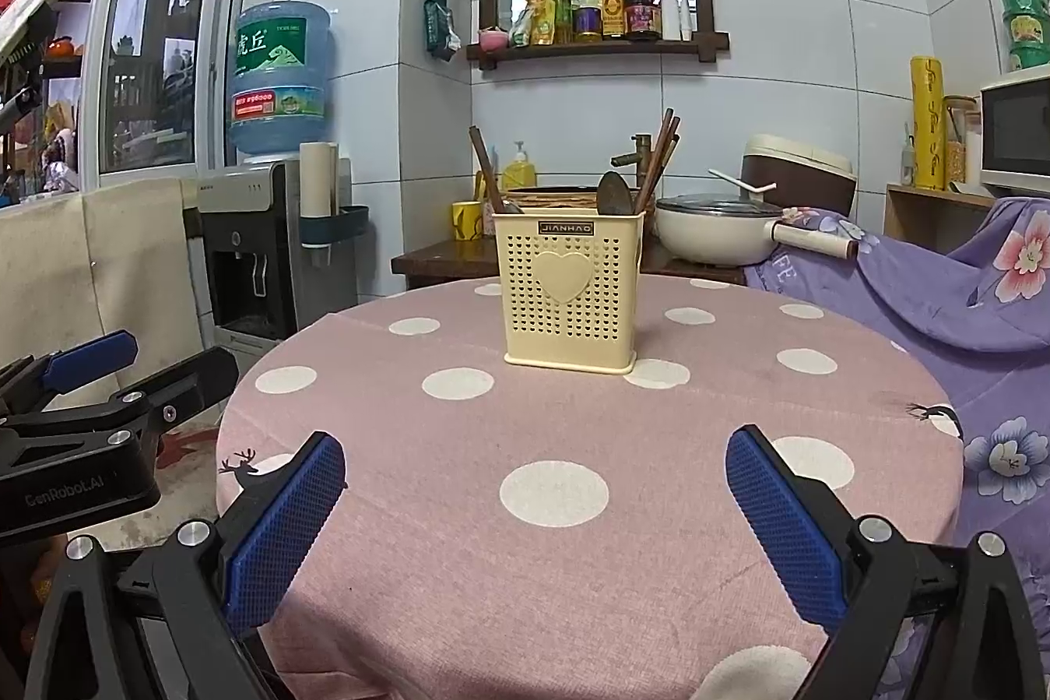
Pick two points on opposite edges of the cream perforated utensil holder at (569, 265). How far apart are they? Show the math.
True size ≈ 13.2 cm
Edge pixels: (501, 285), (635, 293)
Size in the image = √((635 - 501)² + (293 - 285)²) = 134 px
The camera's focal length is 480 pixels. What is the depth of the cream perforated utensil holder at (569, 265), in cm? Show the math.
Depth = focal length × true size / size in the image = 480 × 13.2 / 134 = 47.3 cm
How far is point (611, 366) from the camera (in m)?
0.463
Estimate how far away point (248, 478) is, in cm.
28.2
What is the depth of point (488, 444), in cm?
34.3
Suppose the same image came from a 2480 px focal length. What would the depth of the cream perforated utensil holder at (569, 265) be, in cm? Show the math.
Depth = focal length × true size / size in the image = 2480 × 13.2 / 134 = 244.3 cm
